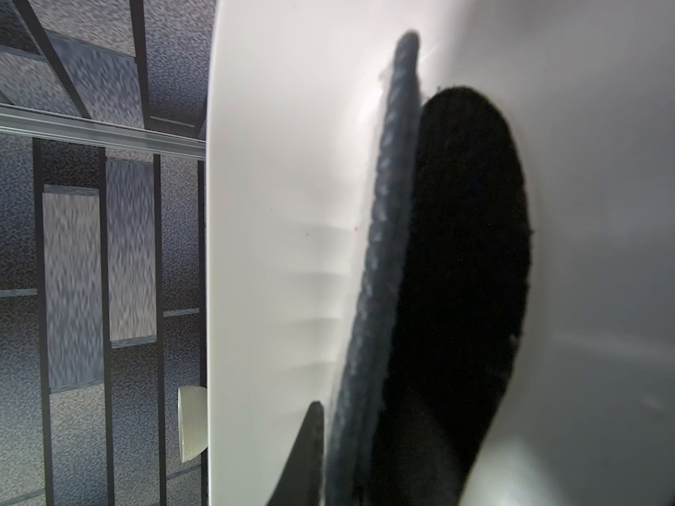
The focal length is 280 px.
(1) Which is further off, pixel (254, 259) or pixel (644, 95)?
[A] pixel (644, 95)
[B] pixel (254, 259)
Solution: B
